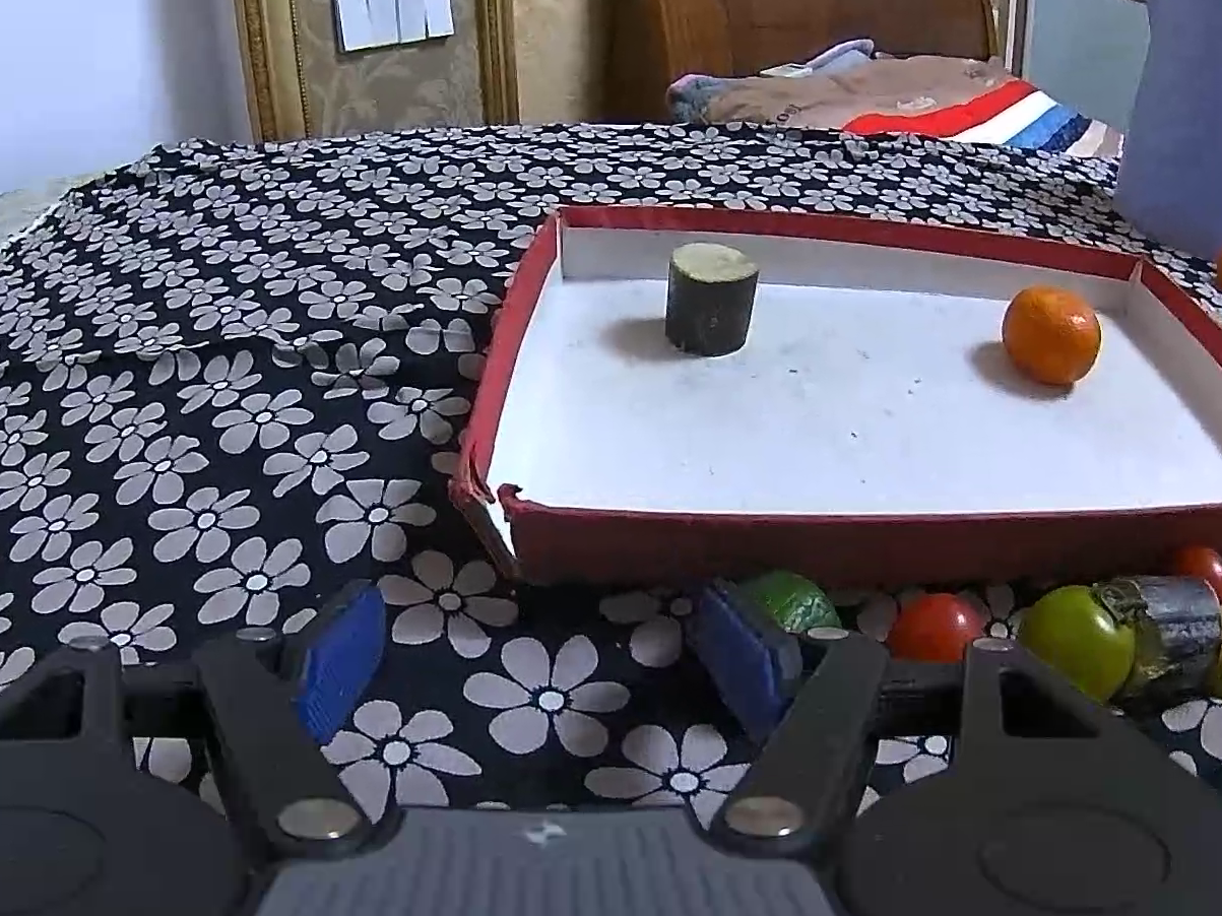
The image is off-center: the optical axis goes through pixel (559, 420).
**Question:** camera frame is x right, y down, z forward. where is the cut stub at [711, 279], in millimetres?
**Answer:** [62, -49, 272]

